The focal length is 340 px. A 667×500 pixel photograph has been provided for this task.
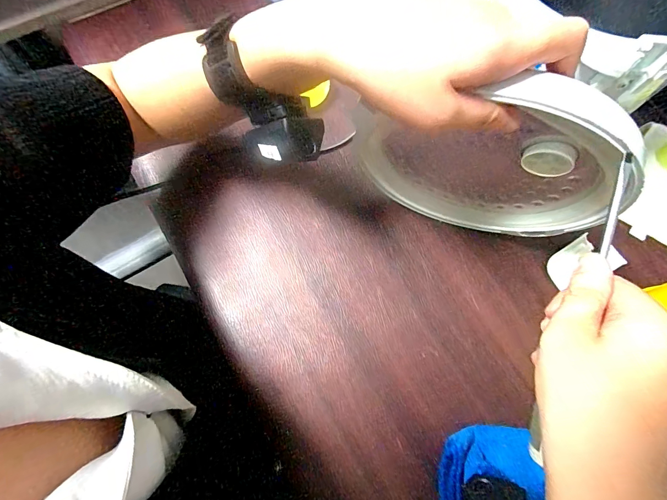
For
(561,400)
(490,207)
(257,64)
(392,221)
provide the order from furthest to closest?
(392,221), (490,207), (257,64), (561,400)

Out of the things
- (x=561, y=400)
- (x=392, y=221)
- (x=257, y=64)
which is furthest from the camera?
(x=392, y=221)

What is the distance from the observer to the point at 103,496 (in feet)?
0.474

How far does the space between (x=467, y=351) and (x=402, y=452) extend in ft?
0.380

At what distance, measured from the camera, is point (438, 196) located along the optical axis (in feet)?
1.158

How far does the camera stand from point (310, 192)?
15.29 inches

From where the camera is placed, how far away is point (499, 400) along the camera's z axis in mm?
328

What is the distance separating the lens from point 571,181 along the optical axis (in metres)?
0.253

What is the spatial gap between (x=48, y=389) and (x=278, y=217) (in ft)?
0.847

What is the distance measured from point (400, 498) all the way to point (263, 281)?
0.797 ft

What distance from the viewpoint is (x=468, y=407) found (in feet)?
1.075

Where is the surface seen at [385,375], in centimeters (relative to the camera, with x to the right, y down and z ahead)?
(5.1, 12.4, 33.5)

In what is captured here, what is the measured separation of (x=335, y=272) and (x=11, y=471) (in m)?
0.270

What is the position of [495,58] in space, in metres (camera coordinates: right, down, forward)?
(0.079, -0.093, 0.164)

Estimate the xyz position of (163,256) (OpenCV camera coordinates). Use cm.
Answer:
(-23.9, 1.0, 47.4)

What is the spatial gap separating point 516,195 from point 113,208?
588 millimetres

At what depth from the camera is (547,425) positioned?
168mm

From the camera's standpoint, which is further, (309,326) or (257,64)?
(309,326)

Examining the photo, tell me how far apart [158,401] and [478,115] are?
0.246m

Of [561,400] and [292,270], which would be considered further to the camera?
[292,270]

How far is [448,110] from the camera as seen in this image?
6.91 inches

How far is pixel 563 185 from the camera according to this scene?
260mm

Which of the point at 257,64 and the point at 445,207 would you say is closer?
the point at 257,64
